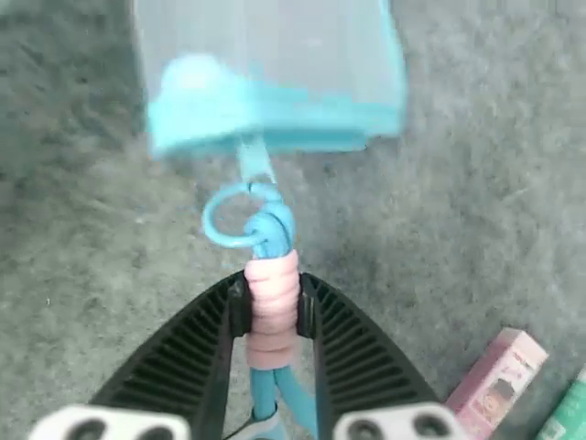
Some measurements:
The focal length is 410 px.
(1) distance camera pixel x=7, y=365
Use mm.
Solution: 164
(2) Is pixel x=39, y=412 or pixel x=545, y=321 the nearer one?
Solution: pixel x=39, y=412
(3) Let me know the depth of pixel x=516, y=207. Use mm.
Solution: 202
(4) Estimate how far from the lens pixel x=562, y=424 is. Use mm.
Solution: 186
(5) Is pixel x=389, y=303 more than 100 mm from where the picture was taken? (yes/no)
Solution: Yes
(6) Estimate how far from the lens pixel x=535, y=154 is. Use mm.
Solution: 205
